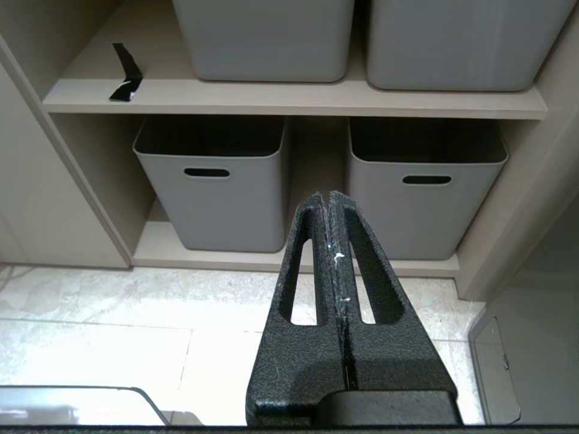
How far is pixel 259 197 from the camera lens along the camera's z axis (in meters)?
0.762

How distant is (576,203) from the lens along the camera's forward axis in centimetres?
52.0

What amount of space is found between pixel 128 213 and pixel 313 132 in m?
0.543

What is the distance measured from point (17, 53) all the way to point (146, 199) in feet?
1.540

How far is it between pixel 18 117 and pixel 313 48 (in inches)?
17.95

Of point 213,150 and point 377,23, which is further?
point 213,150

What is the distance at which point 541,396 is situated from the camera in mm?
540

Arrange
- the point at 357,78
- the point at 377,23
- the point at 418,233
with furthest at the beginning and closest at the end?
the point at 418,233, the point at 357,78, the point at 377,23

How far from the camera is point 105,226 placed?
2.642ft

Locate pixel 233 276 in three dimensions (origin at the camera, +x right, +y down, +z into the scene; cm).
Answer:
(-13.3, 14.3, 93.0)

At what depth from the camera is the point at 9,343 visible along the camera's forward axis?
2.714 ft

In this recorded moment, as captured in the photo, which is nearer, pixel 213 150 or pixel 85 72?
pixel 85 72

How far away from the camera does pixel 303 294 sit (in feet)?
2.950

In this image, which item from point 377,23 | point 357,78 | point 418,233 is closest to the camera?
point 377,23

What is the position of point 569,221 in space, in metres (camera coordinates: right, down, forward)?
(0.386, 0.006, 0.527)

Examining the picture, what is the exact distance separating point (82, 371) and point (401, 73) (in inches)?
32.03

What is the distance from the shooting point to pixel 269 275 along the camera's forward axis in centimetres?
93.4

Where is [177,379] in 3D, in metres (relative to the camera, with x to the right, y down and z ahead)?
(-0.224, 0.325, 0.776)

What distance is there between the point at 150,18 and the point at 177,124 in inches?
8.13

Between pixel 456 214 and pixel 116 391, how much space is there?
2.209 ft

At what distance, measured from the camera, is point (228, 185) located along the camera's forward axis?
2.415 ft

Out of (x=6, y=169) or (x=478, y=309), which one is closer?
(x=6, y=169)

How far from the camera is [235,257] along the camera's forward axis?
92.6 cm
